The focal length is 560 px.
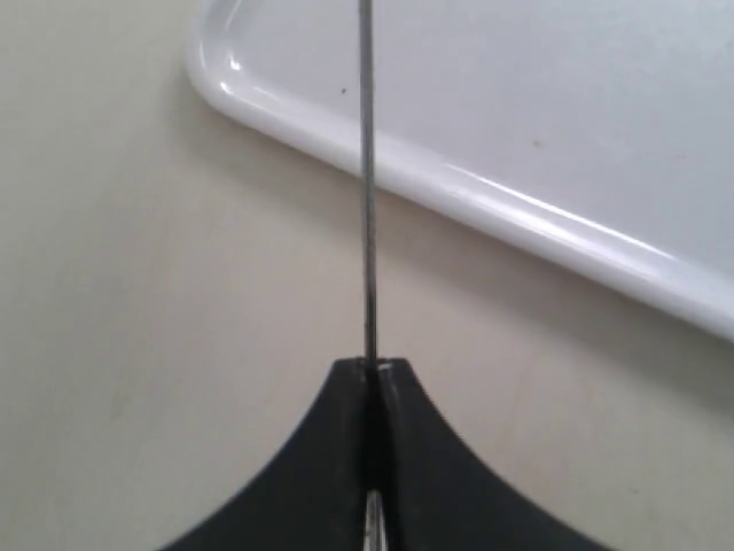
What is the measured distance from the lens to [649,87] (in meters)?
0.179

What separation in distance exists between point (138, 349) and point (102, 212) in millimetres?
50

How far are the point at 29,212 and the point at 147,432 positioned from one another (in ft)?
0.293

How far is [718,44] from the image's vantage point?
0.179 meters

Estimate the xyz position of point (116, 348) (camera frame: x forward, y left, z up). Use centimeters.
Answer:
(18.5, 8.1, -3.2)

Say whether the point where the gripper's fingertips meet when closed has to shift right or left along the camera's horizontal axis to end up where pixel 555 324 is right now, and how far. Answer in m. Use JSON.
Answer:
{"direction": "right", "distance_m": 0.054}

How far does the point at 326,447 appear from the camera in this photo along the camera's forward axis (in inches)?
3.22

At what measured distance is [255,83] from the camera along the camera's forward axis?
19.6cm

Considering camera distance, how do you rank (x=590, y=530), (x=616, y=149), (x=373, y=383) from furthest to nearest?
(x=616, y=149)
(x=590, y=530)
(x=373, y=383)

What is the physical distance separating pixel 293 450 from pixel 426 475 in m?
0.020

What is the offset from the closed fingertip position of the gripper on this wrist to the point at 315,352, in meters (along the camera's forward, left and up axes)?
(0.055, 0.017, 0.000)

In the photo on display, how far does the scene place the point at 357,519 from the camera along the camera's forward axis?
65 mm

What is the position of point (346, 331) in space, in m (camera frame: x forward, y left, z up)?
(0.175, 0.006, -0.025)

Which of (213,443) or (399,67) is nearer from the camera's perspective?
(213,443)

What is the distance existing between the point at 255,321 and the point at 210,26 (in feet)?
0.346

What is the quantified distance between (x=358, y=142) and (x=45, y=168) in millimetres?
114

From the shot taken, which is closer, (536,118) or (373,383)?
(373,383)

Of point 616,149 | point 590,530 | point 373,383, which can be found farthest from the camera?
point 616,149

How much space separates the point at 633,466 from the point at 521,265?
6.2 cm

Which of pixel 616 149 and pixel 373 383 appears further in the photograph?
pixel 616 149

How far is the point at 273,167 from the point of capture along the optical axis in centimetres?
19.1

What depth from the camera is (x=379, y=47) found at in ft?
0.642

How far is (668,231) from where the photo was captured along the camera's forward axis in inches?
6.61

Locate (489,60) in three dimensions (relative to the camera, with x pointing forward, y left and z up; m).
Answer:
(0.189, -0.041, 0.063)

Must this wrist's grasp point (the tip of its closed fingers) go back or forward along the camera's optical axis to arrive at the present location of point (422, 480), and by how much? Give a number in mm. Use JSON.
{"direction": "back", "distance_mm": 47}

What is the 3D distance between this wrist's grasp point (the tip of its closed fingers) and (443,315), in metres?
0.058

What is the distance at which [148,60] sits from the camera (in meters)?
0.208
